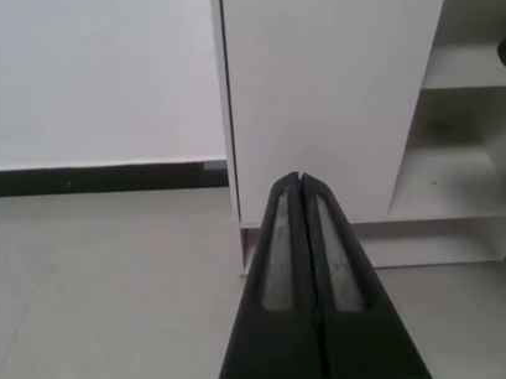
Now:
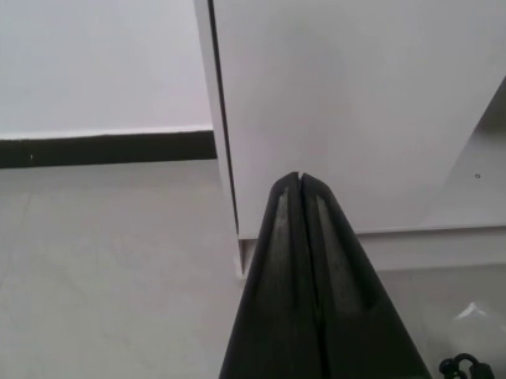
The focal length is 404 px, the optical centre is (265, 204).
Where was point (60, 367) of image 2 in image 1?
[87, 346]
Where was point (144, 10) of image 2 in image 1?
[170, 63]
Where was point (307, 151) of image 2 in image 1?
[291, 146]
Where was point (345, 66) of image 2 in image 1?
[312, 78]
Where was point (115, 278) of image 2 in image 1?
[136, 277]
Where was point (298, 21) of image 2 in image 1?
[279, 47]
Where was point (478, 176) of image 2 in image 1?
[433, 183]
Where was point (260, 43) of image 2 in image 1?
[255, 62]
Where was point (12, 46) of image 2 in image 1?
[68, 91]
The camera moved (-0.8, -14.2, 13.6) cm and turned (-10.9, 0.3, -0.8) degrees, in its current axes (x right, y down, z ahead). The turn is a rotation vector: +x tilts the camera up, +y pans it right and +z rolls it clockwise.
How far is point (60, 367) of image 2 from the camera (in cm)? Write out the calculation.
Same point in image 1: (87, 346)
Lens distortion: small
With the camera's turn undone = (87, 346) rotated by (10.9, -0.3, 0.8) degrees = (91, 262)
Shift in y = 262 - 367 = -105 px
Pixels from centre = 262 - 204 = 58 px
Depth = (focal length × move down - pixels from centre × move ahead) / shift = (404 × (-14.2) - 58 × 13.6) / (-105) = (-5736.8 - 788.8) / (-105) = -6525.6 / (-105) = 62.1 cm
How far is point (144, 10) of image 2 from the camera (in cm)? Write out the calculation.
Same point in image 1: (170, 63)
Lens distortion: small
With the camera's turn undone = (170, 63) rotated by (10.9, -0.3, 0.8) degrees = (162, -32)
Shift in y = -32 - 10 = -42 px
Pixels from centre = -32 - 204 = -236 px
Depth = (focal length × move down - pixels from centre × move ahead) / shift = (404 × (-14.2) - (-236) × 13.6) / (-42) = (-5736.8 - (-3209.6)) / (-42) = -2527.2 / (-42) = 60.2 cm
